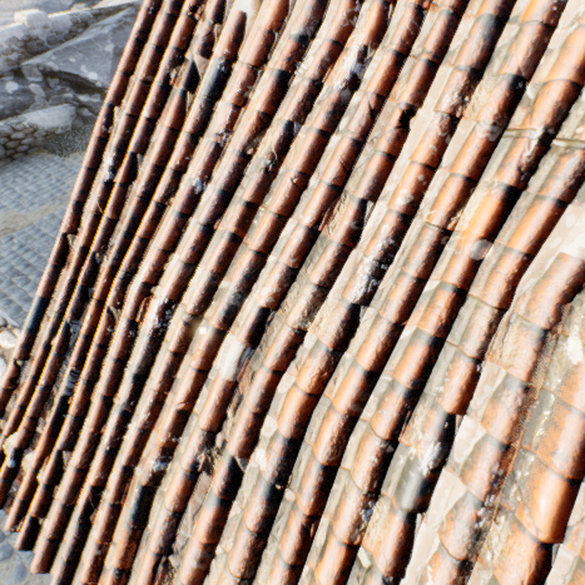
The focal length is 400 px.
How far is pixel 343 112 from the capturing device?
1.81 metres

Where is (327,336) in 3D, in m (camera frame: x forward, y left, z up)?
(1.76, -0.16, -0.18)

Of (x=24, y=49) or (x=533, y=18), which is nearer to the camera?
(x=533, y=18)

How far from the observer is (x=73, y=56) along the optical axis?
1226cm

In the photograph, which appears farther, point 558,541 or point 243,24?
point 243,24

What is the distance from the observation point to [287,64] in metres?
1.93

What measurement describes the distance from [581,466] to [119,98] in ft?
9.84

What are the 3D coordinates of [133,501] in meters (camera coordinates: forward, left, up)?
(2.19, 0.81, -1.06)

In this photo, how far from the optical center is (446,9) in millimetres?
1572

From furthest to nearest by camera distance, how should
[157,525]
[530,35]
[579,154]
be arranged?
[157,525] → [530,35] → [579,154]

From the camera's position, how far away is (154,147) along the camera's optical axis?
2401 mm

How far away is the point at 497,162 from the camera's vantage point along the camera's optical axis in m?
1.50

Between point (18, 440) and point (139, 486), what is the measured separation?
1053mm

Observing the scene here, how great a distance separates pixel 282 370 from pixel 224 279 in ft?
1.80

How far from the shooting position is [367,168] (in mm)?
1722

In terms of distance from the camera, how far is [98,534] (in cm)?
230

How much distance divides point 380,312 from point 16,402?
2483 mm

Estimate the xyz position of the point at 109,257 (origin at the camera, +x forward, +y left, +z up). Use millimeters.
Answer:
(2445, 1080, 221)

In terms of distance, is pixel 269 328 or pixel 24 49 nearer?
pixel 269 328

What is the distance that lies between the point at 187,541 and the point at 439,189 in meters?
2.07

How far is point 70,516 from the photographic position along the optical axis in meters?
2.48

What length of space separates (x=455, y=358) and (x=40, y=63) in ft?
49.2

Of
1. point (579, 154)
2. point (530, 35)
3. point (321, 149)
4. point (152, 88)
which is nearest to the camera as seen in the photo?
point (579, 154)
